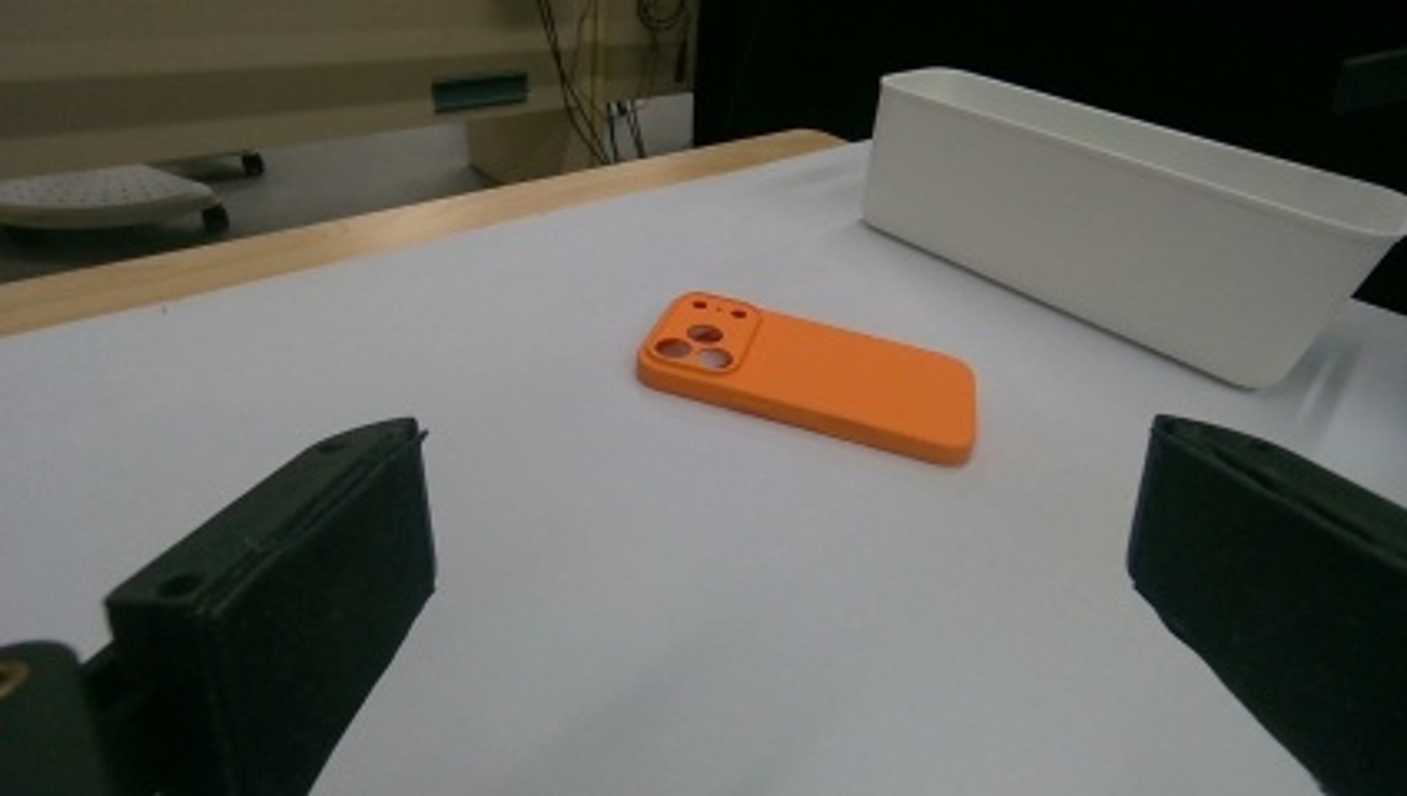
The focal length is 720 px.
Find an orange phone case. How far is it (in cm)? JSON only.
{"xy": [851, 386], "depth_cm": 32.2}
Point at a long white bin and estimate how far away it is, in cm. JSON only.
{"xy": [1192, 240], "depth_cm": 36.0}
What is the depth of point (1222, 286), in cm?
35.9
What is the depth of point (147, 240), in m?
1.535
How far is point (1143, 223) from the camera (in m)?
0.374
